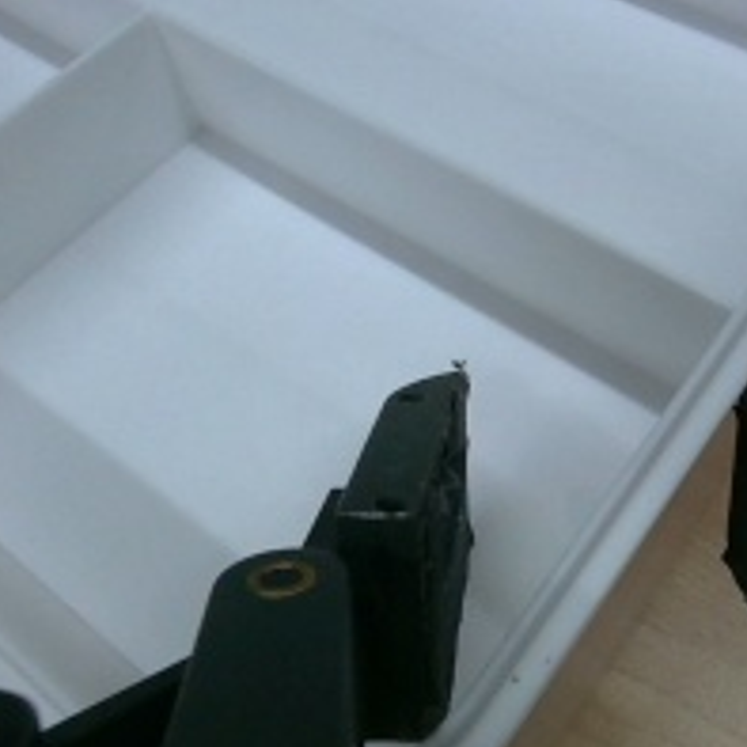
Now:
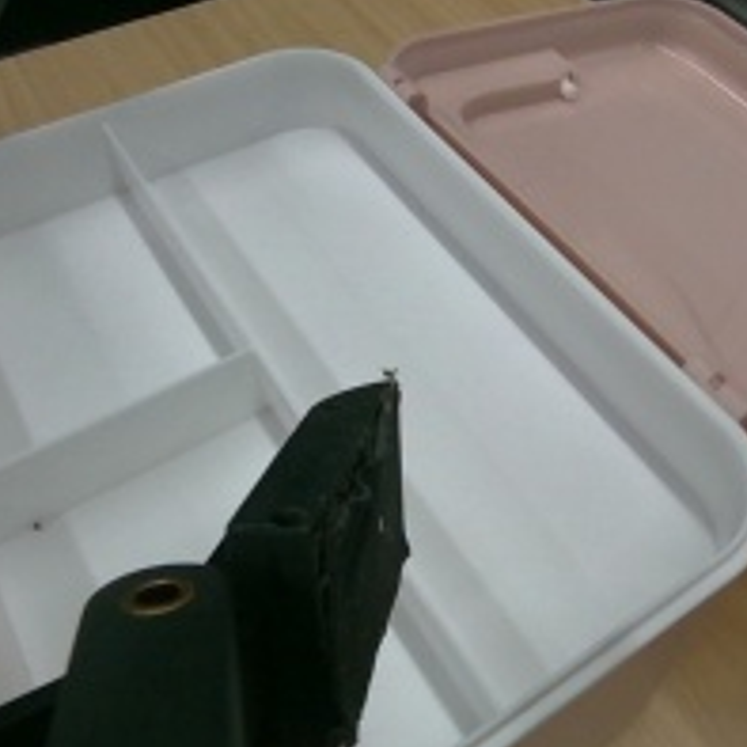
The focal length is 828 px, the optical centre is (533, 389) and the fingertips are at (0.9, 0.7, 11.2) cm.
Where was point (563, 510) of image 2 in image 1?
[657, 127]
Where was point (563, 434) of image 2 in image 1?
[619, 46]
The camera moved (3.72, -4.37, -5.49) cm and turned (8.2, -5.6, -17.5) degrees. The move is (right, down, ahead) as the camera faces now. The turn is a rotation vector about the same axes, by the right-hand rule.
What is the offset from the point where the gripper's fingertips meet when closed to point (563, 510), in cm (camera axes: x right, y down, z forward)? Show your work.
In image 1: (657, 127)
Lens distortion: small
Without the rotation = (657, 127) rotated by (-8.2, 5.6, 17.5) degrees = (790, 307)
Disparity in x = 790 - 563 = 227 px
Pixels from centre = 790 - 533 = 257 px
Depth = (focal length × move right - pixels from centre × move ahead) / disparity = (828 × 3.72 - 257 × (-5.49)) / 227 = (3080.16 - (-1410.93)) / 227 = 4491.09 / 227 = 19.8 cm
Right of the camera = (x - centre x) × depth / focal length = (563 - 533) × 19.8 / 828 = 0.7 cm
Down from the camera = (y - centre y) × depth / focal length = (510 - 389) × 19.8 / 828 = 2.9 cm
Offset = (right, down, depth) - fingertips = (0.7, 2.9, 19.8) - (0.9, 0.7, 11.2) = (-0.2, 2.2, 8.6) cm
Between the fingers? no
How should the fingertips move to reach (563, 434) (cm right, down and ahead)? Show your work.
In image 1: (619, 46)
Lens distortion: small
Without the rotation = (619, 46) rotated by (-8.2, 5.6, 17.5) degrees = (775, 223)
Disparity in x = 775 - 563 = 212 px
Pixels from centre = 775 - 533 = 242 px
Depth = (focal length × move right - pixels from centre × move ahead) / disparity = (828 × 3.72 - 242 × (-5.49)) / 212 = (3080.16 - (-1328.58)) / 212 = 4408.74 / 212 = 20.8 cm
Right of the camera = (x - centre x) × depth / focal length = (563 - 533) × 20.8 / 828 = 0.8 cm
Down from the camera = (y - centre y) × depth / focal length = (434 - 389) × 20.8 / 828 = 1.1 cm
Offset = (right, down, depth) - fingertips = (0.8, 1.1, 20.8) - (0.9, 0.7, 11.2) = (-0.1, 0.4, 9.6) cm
Between the fingers? no
